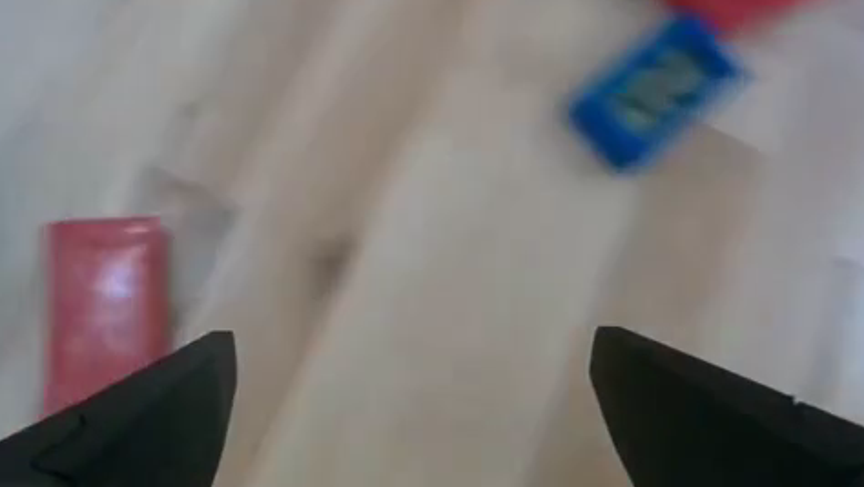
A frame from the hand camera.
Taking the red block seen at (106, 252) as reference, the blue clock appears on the right side in the photo.
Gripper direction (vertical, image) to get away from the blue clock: down.
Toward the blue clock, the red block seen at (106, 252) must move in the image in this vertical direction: up.
